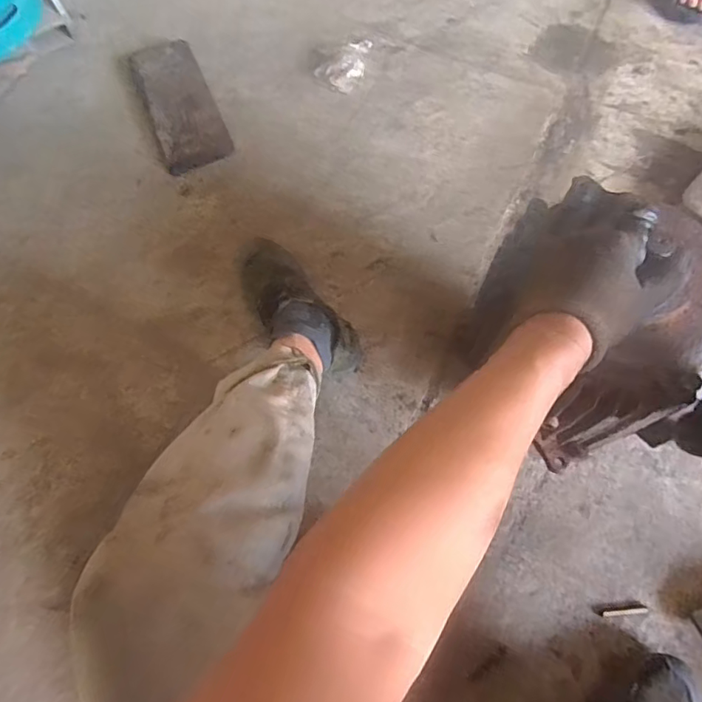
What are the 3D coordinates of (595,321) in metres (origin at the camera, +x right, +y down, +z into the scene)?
(0.175, -0.021, 0.364)

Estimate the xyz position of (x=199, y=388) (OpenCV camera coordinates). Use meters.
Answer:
(-0.226, 0.056, 0.759)

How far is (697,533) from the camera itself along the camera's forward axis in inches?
25.08

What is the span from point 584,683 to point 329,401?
459 mm

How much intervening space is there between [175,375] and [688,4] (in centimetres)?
113.5

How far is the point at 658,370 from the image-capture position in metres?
0.396

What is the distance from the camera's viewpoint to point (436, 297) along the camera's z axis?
78.9 centimetres

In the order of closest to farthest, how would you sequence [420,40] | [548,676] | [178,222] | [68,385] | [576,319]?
[576,319] < [548,676] < [68,385] < [178,222] < [420,40]

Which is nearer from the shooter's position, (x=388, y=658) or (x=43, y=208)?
(x=388, y=658)

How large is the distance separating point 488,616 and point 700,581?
25.9 cm

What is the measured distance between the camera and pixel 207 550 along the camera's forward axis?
0.385 meters

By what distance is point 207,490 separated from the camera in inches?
17.29

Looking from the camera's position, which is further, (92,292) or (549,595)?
(92,292)

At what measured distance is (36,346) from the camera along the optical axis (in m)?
0.792

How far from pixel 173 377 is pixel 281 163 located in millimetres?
412

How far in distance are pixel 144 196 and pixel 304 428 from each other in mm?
572

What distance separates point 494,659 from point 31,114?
4.005 feet

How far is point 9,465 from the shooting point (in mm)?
724

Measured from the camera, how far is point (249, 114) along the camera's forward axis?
93.0 cm

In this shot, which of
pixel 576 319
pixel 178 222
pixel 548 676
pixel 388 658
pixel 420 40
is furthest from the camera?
pixel 420 40

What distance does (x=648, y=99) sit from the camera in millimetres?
915

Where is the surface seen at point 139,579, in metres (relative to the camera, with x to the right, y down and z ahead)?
(-0.148, 0.160, 0.357)

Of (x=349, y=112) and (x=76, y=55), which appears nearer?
(x=349, y=112)
